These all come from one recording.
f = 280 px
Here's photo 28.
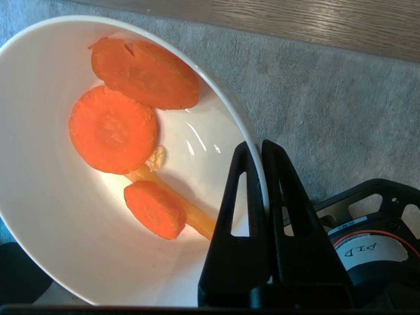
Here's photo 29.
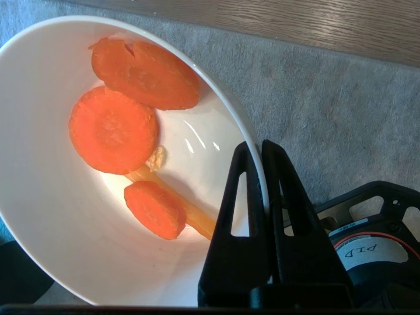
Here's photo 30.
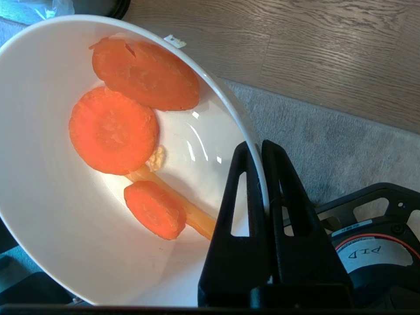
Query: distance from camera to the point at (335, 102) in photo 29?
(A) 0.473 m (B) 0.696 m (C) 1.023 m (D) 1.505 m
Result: B
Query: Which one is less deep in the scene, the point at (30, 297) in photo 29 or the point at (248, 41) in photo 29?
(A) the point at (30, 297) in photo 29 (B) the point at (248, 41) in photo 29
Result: B
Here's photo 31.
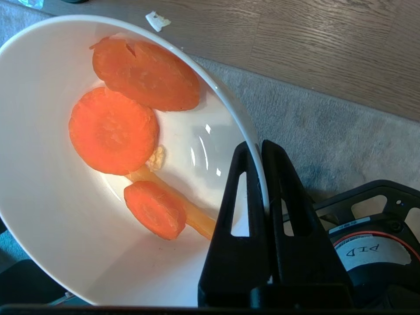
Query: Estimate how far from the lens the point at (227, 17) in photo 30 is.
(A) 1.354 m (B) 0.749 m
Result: B
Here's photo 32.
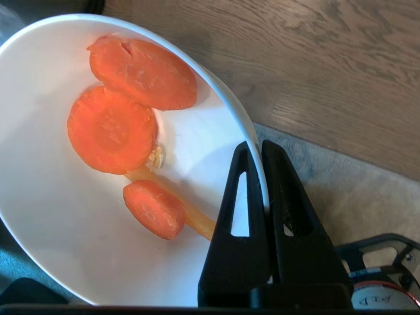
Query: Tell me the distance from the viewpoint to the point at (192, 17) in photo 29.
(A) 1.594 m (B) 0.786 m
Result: B
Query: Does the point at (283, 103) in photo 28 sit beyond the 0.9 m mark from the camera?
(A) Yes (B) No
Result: B
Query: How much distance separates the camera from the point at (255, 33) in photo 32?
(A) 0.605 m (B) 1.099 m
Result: A
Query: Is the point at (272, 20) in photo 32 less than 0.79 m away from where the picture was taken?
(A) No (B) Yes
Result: B
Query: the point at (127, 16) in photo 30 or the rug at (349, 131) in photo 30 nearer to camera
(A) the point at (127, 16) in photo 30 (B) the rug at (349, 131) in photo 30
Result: B
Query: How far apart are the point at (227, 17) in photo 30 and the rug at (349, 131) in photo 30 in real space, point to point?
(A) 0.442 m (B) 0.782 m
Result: A
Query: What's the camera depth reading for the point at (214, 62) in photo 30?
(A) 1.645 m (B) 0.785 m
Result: B
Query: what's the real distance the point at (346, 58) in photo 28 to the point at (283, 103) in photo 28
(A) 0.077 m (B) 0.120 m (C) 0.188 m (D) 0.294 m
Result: C
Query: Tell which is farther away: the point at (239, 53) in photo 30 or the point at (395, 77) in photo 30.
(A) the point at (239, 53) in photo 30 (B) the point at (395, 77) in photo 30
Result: A
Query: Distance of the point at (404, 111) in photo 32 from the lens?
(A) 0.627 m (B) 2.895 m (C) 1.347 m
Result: A
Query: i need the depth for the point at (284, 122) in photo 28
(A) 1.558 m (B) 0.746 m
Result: B
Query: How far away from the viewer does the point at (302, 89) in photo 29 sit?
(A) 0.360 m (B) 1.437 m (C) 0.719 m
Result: C
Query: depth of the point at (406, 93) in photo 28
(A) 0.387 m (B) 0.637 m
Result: B
